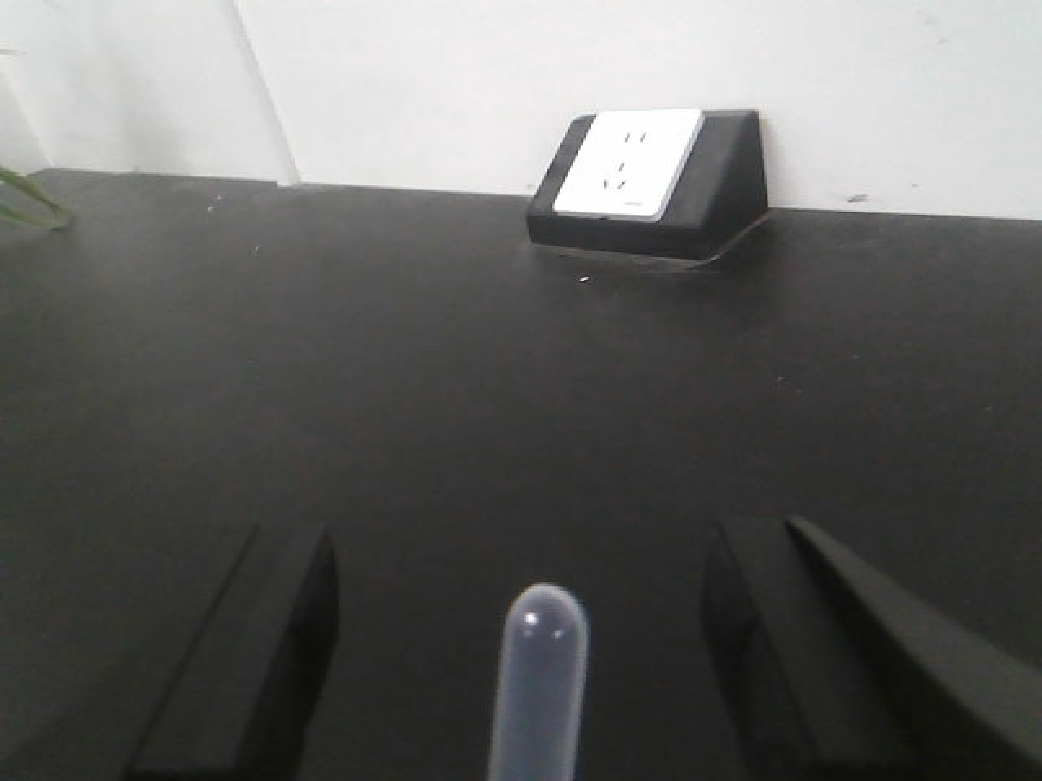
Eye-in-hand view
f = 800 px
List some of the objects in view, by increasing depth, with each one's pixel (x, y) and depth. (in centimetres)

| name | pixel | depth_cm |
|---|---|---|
| black power outlet box | [720, 191] | 51.0 |
| green plant leaf | [61, 217] | 103.4 |

